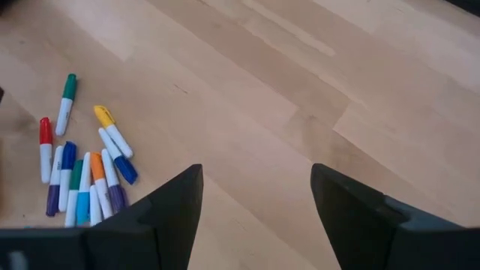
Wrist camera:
[request] Is the green-capped marker at [79, 163] lost if only the left half of the frame is kept?
[reply] No
[request] As the camera sees it, are both 'the gripper isn't right of the green-capped marker at [79, 163]' and 'the green-capped marker at [79, 163] isn't left of the gripper' true?
[reply] No
